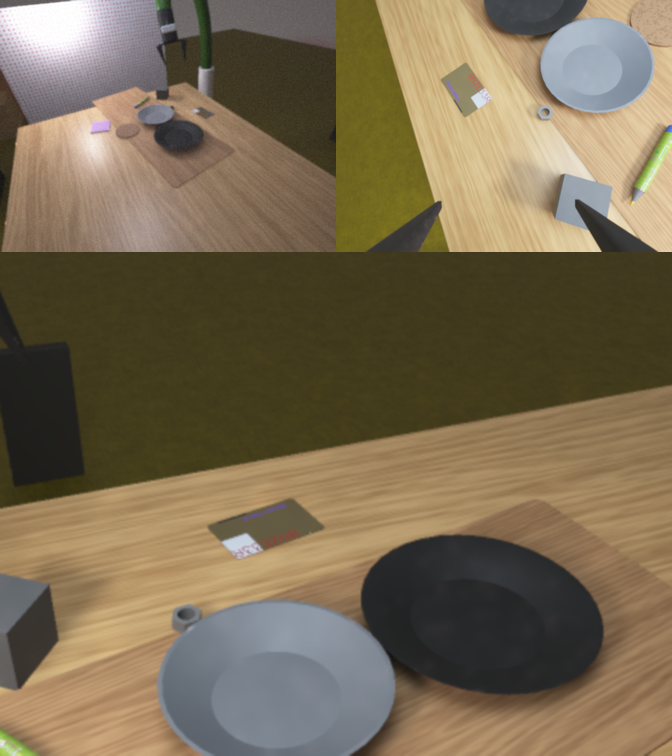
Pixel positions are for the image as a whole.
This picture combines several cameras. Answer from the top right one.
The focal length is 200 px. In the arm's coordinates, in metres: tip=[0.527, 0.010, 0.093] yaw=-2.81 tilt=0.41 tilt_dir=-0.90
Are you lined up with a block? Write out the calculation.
Block: at (583, 193)
Spot straight below the gripper: (524, 191)
Error right in the image ≈ 0.068 m
Error up in the image ≈ 0.001 m
Image right, in the arm's axes = (cos(yaw), sin(yaw)) = (cos(-2.81), sin(-2.81)) = (-0.946, -0.326)
Image up, in the arm's axes = (-sin(yaw), cos(yaw)) = (0.326, -0.946)
Move = error right · image right + error up · image up = 0.068 · (-0.946, -0.326) + 0.001 · (0.326, -0.946) = (-0.064, -0.023) m
New position = tip + move = (0.527, 0.010) + (-0.064, -0.023) = (0.463, -0.013) m
Length of the move = √((-0.064)² + (-0.023)²) = 0.068 m
Lined up (within 0.02 m)? 0.068 ≥ 0.02, so no
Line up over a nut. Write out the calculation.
Nut: at (546, 108)
Spot straight below the gripper: (524, 191)
Error right in the image ≈ 0.038 m
Error up in the image ≈ 0.115 m
Image right, in the arm's axes = (cos(yaw), sin(yaw)) = (cos(-2.81), sin(-2.81)) = (-0.946, -0.326)
Image up, in the arm's axes = (-sin(yaw), cos(yaw)) = (0.326, -0.946)
Move = error right · image right + error up · image up = 0.038 · (-0.946, -0.326) + 0.115 · (0.326, -0.946) = (0.002, -0.121) m
New position = tip + move = (0.527, 0.010) + (0.002, -0.121) = (0.529, -0.111) m
Length of the move = √(0.002² + (-0.121)²) = 0.121 m
Lined up already (within 0.02 m)? 0.121 ≥ 0.02, so no
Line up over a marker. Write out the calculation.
Marker: at (652, 165)
Spot straight below the gripper: (524, 191)
Error right in the image ≈ 0.160 m
Error up in the image ≈ 0.031 m
Image right, in the arm's axes = (cos(yaw), sin(yaw)) = (cos(-2.81), sin(-2.81)) = (-0.946, -0.326)
Image up, in the arm's axes = (-sin(yaw), cos(yaw)) = (0.326, -0.946)
Move = error right · image right + error up · image up = 0.160 · (-0.946, -0.326) + 0.031 · (0.326, -0.946) = (-0.141, -0.081) m
New position = tip + move = (0.527, 0.010) + (-0.141, -0.081) = (0.386, -0.071) m
Length of the move = √((-0.141)² + (-0.081)²) = 0.163 m
Lined up already (within 0.02 m)? 0.163 ≥ 0.02, so no
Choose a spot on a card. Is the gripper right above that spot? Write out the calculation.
Card: at (465, 90)
Spot straight below the gripper: (524, 191)
Error right in the image ≈ -0.089 m
Error up in the image ≈ 0.161 m
Image right, in the arm's axes = (cos(yaw), sin(yaw)) = (cos(-2.81), sin(-2.81)) = (-0.946, -0.326)
Image up, in the arm's axes = (-sin(yaw), cos(yaw)) = (0.326, -0.946)
Move = error right · image right + error up · image up = -0.089 · (-0.946, -0.326) + 0.161 · (0.326, -0.946) = (0.137, -0.123) m
New position = tip + move = (0.527, 0.010) + (0.137, -0.123) = (0.664, -0.113) m
Length of the move = √(0.137² + (-0.123)²) = 0.184 m
Lined up (within 0.02 m)? 0.184 ≥ 0.02, so no
